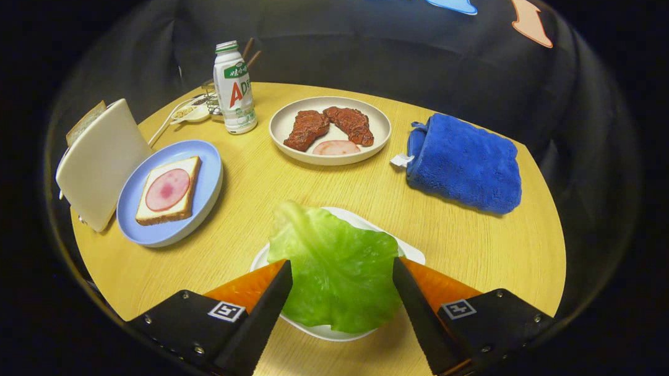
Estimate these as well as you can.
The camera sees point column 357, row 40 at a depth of 47 cm.
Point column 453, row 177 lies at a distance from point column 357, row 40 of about 58 cm.
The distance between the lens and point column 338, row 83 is 62 cm.
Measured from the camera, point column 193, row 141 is 30 cm away.
